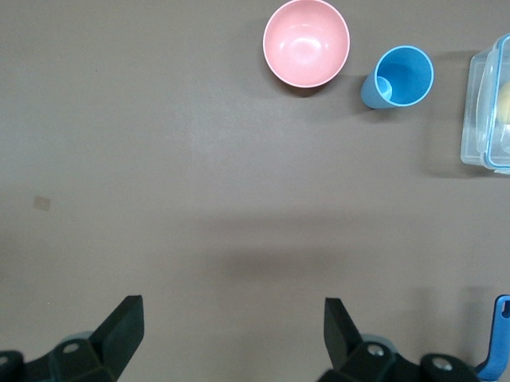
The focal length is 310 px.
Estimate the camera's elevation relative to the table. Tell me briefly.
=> The camera is at 55.6 cm.
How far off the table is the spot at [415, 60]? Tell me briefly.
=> Its height is 9.0 cm.
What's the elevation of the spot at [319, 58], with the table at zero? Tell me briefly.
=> Its height is 1.6 cm.
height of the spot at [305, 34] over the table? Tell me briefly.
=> Its height is 1.6 cm.
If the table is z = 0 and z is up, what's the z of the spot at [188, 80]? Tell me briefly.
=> It's 0.0 cm up.
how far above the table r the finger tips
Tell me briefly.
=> The drop is 39.9 cm.
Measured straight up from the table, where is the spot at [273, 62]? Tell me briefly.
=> Its height is 3.0 cm.
